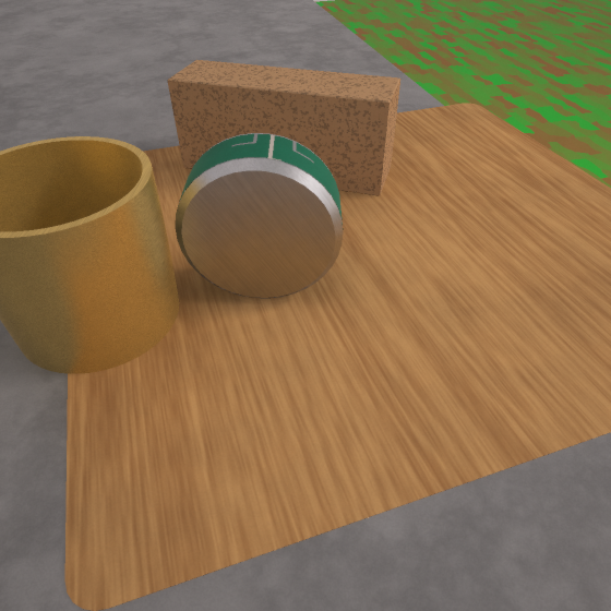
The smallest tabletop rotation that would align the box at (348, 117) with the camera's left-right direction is 17 deg.
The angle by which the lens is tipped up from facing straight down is 48 deg.
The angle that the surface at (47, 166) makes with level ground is 90 deg.
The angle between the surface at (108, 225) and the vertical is 0 deg.
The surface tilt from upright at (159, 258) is 1 deg.
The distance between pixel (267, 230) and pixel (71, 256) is 9 centimeters.
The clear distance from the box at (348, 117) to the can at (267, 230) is 9 centimeters.
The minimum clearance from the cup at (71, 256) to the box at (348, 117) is 12 centimeters.
